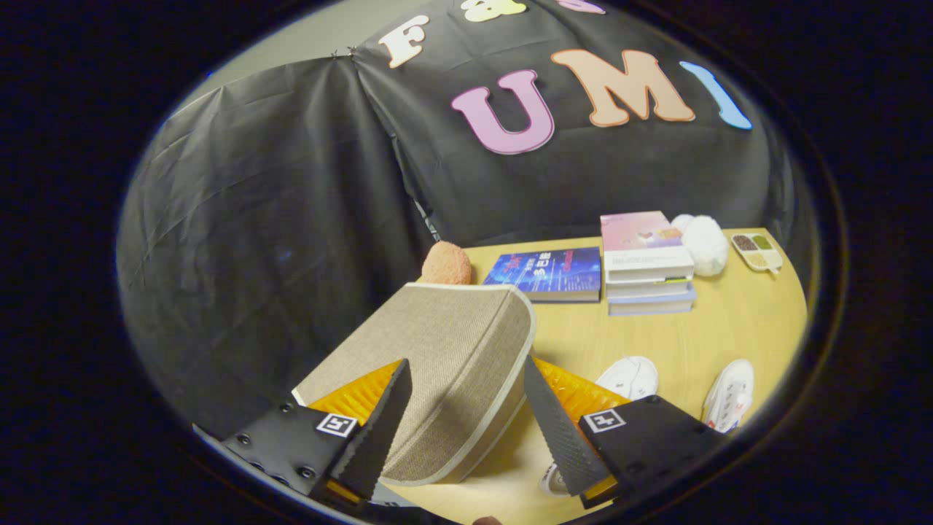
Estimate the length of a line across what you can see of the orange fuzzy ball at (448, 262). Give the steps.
Actual size: about 11.9 cm
Edge pixels: (424, 262), (469, 262)
Size in the image = 469 - 424 = 45 px
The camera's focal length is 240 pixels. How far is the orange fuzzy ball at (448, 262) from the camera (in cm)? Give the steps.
Distance from the camera = focal length * actual size / size in the image = 240 * 11.9 / 45 = 63.5 cm
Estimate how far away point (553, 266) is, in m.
0.506
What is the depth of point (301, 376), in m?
0.569
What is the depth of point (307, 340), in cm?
60.7
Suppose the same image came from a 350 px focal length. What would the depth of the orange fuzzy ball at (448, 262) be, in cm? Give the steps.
Distance from the camera = focal length * actual size / size in the image = 350 * 11.9 / 45 = 92.6 cm
